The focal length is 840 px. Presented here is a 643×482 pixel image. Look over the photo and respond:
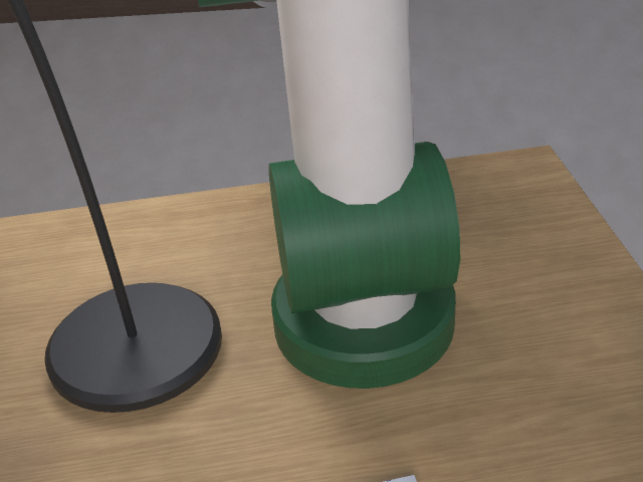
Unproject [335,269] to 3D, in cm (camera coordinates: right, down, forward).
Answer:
(0.9, 1.9, 55.7)

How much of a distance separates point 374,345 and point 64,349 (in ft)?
0.773

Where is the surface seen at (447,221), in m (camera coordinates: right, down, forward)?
(0.084, -0.013, 0.558)

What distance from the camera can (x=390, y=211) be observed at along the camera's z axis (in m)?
0.554

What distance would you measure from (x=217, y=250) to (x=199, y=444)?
0.722 feet

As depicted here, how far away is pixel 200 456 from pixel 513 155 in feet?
1.517

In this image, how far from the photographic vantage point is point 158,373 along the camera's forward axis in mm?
612

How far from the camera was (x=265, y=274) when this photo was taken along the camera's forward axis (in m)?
0.724

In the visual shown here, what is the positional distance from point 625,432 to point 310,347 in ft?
0.735

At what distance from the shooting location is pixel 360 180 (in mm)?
545

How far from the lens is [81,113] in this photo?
2707mm

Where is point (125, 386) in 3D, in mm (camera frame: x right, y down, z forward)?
(-141, 104, 604)

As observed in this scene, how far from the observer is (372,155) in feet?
1.765

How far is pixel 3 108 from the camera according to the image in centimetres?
276.7

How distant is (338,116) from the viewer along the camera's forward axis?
0.526 metres

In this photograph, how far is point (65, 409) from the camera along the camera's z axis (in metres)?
0.614

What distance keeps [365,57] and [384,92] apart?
1.08 inches
